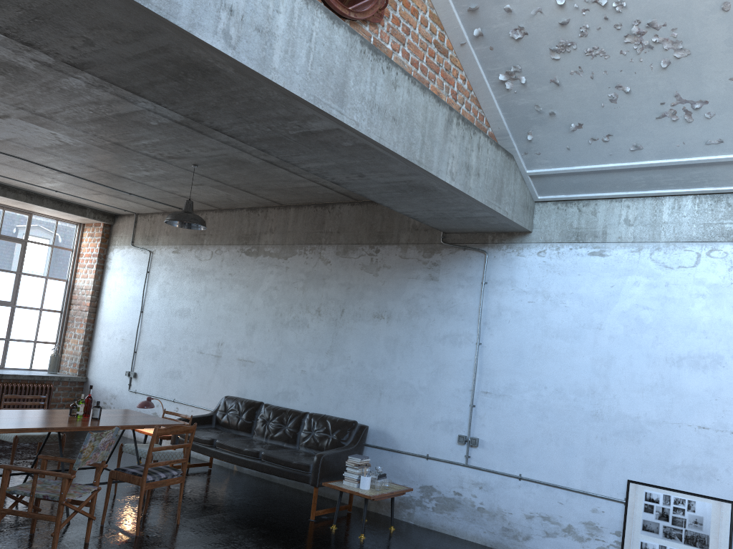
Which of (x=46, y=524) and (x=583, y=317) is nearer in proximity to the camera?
(x=46, y=524)

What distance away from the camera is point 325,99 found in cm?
416

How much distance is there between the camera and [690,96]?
17.3 feet

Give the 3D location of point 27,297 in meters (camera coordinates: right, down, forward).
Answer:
(-6.19, 0.42, 11.59)

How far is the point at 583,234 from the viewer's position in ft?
22.0

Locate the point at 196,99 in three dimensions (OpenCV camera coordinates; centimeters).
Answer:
(-113, -117, 421)

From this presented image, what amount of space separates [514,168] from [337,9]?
297 centimetres

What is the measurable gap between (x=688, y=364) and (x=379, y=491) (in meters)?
3.31

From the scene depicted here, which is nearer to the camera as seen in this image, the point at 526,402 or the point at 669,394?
the point at 669,394

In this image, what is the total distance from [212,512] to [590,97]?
563 centimetres

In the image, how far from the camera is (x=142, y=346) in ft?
35.6

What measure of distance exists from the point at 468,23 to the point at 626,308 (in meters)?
3.16

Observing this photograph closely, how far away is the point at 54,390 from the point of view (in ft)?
36.9

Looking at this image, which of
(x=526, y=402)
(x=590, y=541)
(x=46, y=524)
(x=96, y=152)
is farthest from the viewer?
(x=96, y=152)

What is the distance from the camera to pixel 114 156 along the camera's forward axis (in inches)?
305

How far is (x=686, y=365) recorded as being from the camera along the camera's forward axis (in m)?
5.94

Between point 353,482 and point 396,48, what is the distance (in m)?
4.41

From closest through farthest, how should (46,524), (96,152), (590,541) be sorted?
(46,524) < (590,541) < (96,152)

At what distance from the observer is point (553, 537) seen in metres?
6.38

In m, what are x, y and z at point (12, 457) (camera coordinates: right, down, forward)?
(-3.81, 1.97, 6.84)

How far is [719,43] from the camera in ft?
15.8

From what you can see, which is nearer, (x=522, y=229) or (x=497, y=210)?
(x=497, y=210)

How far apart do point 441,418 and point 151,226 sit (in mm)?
6617
